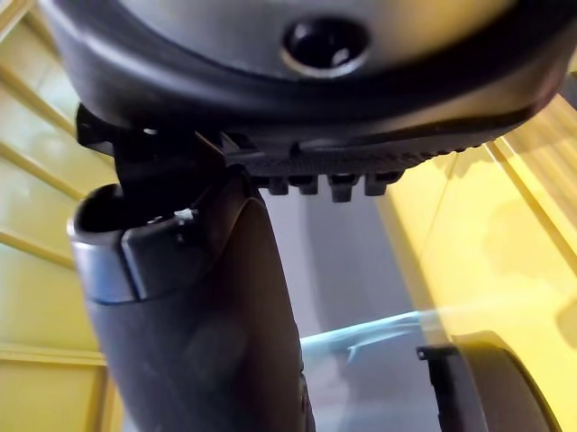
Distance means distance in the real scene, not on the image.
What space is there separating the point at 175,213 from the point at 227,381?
4.3cm

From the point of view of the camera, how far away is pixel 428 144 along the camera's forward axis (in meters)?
0.069

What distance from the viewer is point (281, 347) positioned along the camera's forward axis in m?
0.084

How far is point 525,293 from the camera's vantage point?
0.134m

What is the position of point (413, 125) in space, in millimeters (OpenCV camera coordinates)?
(27, -21, 61)

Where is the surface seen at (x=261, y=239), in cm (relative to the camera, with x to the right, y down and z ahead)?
(-1.0, 0.6, 8.1)

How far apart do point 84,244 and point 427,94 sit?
0.256 ft

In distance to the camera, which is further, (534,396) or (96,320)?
(534,396)

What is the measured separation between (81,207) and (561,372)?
0.631ft

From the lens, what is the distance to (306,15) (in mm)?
46

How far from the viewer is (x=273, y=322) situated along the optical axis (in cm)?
8.0

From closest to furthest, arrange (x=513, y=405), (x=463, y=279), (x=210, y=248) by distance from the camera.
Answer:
(x=210, y=248)
(x=513, y=405)
(x=463, y=279)

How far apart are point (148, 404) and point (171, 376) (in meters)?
0.012

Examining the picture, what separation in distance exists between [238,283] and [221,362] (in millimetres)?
19

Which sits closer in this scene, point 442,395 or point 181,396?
point 181,396

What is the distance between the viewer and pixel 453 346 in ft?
0.358

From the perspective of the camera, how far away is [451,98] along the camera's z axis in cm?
5.5

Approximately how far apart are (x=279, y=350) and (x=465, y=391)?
0.076 meters

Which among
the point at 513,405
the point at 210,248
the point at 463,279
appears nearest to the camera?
the point at 210,248

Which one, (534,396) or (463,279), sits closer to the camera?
(534,396)

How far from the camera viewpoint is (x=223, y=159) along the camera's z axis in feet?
0.259

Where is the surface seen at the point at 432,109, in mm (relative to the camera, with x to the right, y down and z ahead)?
(29, -23, 57)

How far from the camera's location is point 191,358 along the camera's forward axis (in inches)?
2.48
